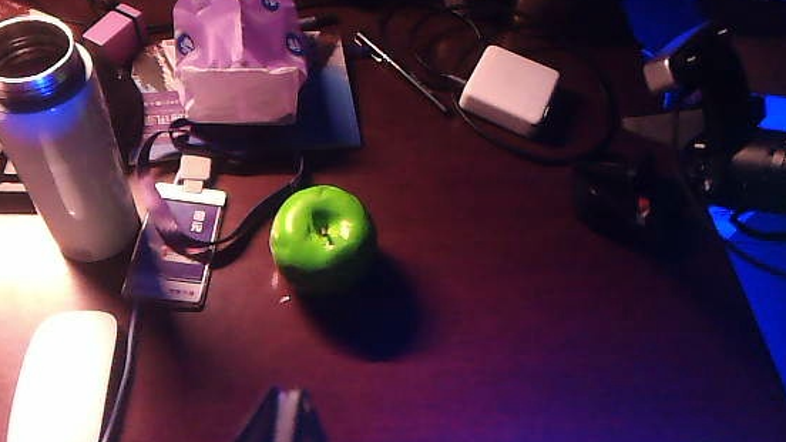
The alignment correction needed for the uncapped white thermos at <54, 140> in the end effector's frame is 17.4 centimeters left and 11.4 centimeters down.
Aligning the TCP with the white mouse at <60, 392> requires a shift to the left.
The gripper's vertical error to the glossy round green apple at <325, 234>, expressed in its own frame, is 21.0 centimeters down.
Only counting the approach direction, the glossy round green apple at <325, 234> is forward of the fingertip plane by 31.4 centimeters.
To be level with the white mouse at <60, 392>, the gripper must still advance 23.3 centimeters.
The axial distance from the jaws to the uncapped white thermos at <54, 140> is 28.1 centimeters.
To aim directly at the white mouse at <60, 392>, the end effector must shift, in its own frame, down.
